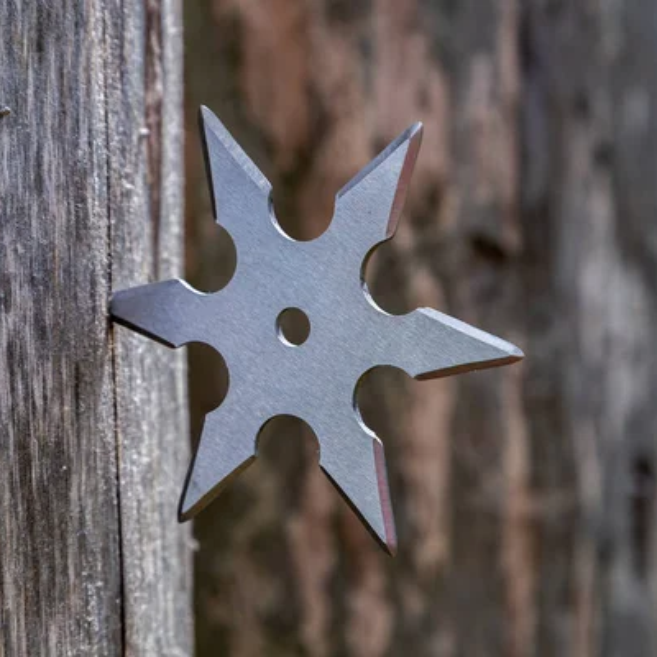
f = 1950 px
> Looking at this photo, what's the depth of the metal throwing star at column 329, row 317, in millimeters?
Around 404 millimeters.
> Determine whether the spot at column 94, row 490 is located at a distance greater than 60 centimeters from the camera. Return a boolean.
false
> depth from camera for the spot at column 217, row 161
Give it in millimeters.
That's 411 millimeters.
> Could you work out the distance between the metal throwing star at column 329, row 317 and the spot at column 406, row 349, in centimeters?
It's about 2 centimeters.
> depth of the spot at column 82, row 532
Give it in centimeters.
41 centimeters from the camera.
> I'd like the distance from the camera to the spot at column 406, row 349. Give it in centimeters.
I'd say 40 centimeters.
